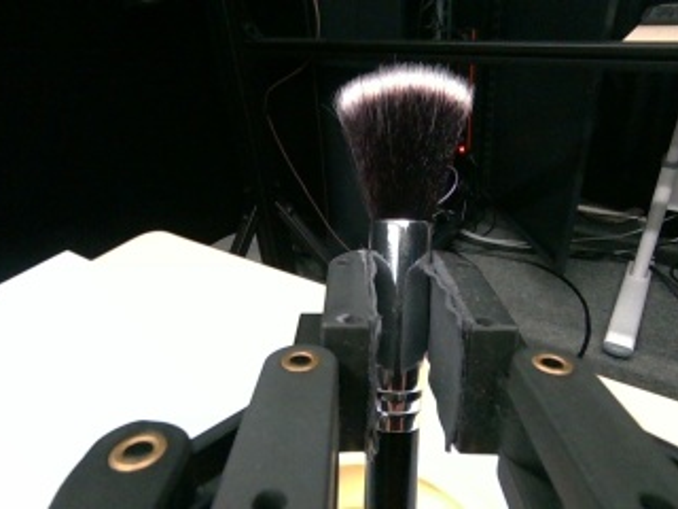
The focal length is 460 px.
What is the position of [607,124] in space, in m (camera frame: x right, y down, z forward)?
(0.944, -0.460, 1.584)

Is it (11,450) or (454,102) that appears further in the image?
(11,450)

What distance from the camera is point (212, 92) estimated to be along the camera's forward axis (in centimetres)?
118.0

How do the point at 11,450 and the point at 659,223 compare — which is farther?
the point at 659,223

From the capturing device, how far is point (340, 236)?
144.8 centimetres

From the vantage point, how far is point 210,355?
13.32 inches

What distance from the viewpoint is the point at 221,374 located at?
320mm

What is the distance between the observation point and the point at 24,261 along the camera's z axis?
0.879 meters

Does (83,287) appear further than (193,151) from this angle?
No

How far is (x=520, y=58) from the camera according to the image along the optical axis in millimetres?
791

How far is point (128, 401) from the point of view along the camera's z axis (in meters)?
0.309

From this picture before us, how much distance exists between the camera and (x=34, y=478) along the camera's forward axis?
0.268 meters

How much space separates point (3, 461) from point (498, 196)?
5.077 feet

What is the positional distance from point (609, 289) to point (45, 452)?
1509 millimetres

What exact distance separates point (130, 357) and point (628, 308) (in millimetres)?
1310

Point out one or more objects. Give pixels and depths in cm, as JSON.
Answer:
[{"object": "upright makeup brush", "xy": [403, 136], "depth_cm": 7.8}]

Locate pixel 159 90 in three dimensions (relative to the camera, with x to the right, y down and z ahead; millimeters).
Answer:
(-407, -374, 1057)

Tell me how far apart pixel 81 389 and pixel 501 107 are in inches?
56.03
